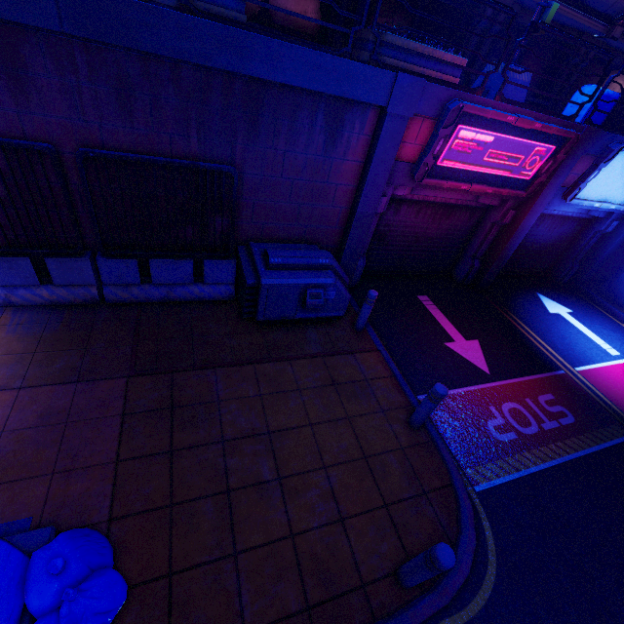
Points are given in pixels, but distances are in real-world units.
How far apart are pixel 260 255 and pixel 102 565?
506 centimetres

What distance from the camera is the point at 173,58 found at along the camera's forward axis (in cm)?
461

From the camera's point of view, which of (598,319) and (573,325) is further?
(598,319)

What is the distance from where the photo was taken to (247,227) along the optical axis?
675 centimetres

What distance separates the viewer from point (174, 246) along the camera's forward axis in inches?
257

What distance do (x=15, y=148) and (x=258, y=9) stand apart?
27.5 feet

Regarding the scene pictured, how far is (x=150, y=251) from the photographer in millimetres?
6012

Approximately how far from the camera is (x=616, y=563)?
4711mm

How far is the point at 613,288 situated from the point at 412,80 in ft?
37.8

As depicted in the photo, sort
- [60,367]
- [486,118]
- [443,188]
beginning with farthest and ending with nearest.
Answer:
1. [443,188]
2. [486,118]
3. [60,367]

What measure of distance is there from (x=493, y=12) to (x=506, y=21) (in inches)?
44.4

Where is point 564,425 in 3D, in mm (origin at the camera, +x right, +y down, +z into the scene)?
(5336, 2405, 6605)

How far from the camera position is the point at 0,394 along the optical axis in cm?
449

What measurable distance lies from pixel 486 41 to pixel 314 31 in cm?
623

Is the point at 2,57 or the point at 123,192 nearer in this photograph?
the point at 2,57

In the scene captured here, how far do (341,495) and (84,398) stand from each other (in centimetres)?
408

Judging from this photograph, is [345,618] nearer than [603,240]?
Yes

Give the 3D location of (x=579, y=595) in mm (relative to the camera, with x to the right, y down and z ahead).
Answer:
(3676, 3890, 4285)

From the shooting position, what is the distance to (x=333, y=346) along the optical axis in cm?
666

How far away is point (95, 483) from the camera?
392cm

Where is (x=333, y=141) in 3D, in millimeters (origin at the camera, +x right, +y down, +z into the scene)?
(429, -3329, 6105)

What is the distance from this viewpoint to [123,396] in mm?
4852

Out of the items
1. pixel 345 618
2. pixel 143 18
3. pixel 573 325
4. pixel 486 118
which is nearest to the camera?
pixel 345 618
